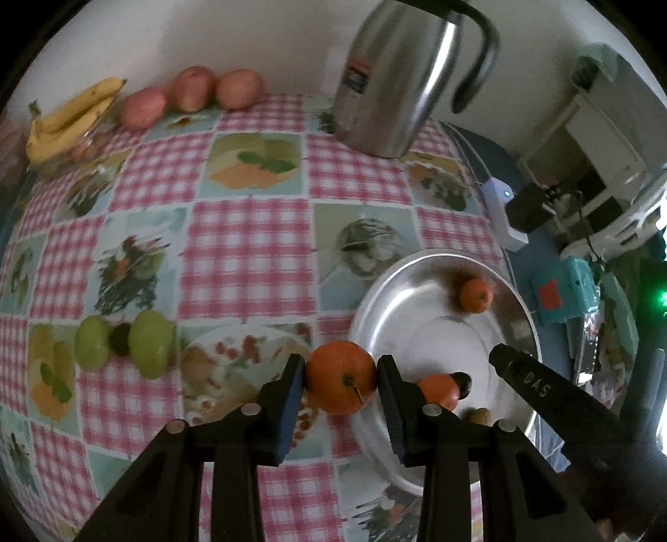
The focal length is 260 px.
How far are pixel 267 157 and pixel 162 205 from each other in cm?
13.4

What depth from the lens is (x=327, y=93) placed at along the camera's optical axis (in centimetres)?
34.3

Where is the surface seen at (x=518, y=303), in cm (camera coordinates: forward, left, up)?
(24.1, -20.6, -1.2)

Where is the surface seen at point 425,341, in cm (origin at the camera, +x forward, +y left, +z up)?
(23.4, -8.4, -4.6)

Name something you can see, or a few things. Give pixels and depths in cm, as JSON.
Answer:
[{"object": "steel kettle", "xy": [392, 79], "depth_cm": 20.3}, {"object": "small brownish fruit", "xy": [480, 416], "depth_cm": 20.2}, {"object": "steel bowl", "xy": [413, 317], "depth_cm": 23.8}]

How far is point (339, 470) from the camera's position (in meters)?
0.18

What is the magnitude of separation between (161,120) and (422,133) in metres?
0.43

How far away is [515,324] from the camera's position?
246 millimetres

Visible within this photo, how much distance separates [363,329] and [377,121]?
24.8 cm

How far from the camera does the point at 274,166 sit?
0.26 meters

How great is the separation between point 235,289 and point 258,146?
0.19m

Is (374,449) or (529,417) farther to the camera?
(529,417)

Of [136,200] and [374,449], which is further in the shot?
[136,200]

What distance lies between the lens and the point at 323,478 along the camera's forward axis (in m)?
0.17

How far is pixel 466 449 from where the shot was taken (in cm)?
5.7

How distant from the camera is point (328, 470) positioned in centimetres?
17.7

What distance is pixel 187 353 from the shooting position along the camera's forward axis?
0.18 m

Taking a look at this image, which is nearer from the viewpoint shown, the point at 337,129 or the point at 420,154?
the point at 337,129
